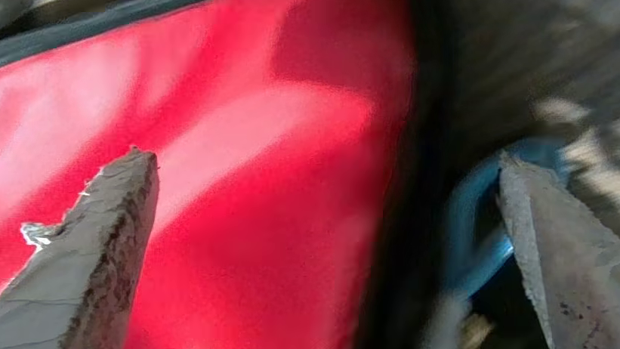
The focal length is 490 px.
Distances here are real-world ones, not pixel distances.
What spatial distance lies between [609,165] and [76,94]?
22.9 cm

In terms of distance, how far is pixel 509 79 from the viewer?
0.186 metres

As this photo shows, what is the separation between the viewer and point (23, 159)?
0.826 feet

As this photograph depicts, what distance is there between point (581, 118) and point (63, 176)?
0.771ft

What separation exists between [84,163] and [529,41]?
0.658ft

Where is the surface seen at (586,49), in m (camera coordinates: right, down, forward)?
(0.094, -0.042, 0.171)

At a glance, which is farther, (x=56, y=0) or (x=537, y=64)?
(x=56, y=0)

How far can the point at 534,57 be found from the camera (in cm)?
17.8

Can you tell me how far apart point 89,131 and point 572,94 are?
207 millimetres

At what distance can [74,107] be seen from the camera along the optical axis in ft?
0.755

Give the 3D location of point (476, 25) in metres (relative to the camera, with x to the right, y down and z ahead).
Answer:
(0.059, -0.053, 0.179)

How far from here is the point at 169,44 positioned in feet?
0.663

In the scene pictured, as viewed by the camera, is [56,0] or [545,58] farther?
[56,0]

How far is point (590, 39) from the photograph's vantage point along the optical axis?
0.168m

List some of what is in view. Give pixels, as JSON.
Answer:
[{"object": "blue ring", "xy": [467, 230]}]

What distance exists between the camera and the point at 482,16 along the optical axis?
177mm

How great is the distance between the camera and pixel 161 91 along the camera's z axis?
0.211 m
